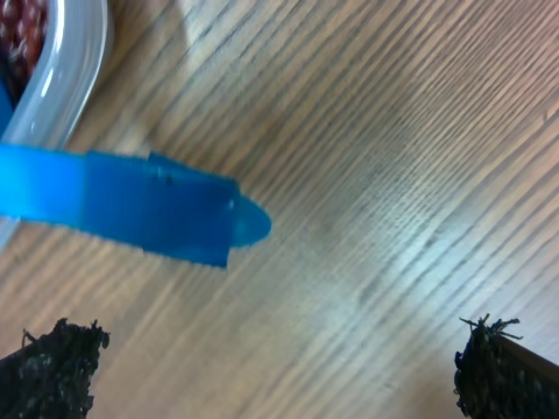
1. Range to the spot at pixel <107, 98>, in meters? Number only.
0.165
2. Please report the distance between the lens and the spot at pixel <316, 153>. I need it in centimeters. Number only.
17.9
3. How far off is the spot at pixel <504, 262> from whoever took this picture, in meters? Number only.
0.204
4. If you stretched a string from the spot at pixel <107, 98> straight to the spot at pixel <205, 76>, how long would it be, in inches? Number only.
1.7
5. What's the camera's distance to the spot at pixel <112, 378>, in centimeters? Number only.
21.4
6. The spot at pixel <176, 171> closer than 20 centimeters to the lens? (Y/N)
Y
